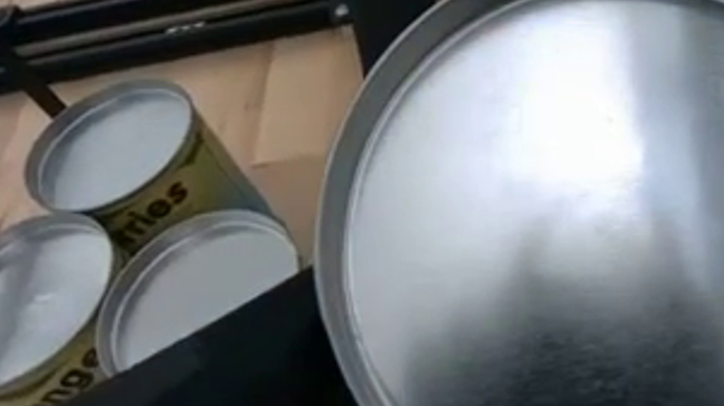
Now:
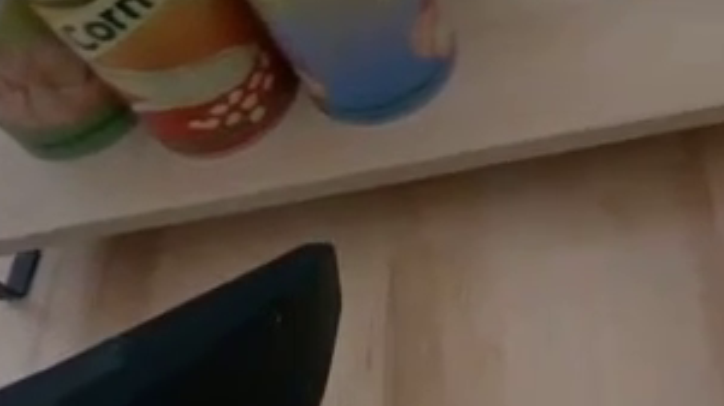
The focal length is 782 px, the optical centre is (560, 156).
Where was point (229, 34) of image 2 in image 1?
hidden
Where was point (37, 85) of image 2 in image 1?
out of view
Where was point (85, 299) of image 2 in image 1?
out of view
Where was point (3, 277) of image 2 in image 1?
out of view
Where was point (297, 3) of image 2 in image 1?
hidden
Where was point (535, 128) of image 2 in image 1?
out of view
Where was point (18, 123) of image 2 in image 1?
out of view
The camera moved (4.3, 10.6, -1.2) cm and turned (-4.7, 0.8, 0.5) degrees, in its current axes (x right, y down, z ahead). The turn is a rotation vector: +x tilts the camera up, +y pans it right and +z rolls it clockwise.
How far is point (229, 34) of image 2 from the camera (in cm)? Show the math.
Same point in image 1: hidden, so can't triangulate
Depth by eye ≈ 29.3 cm
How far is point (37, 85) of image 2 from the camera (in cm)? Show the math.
Same point in image 1: out of view, so can't triangulate
Depth by eye ≈ 30.2 cm
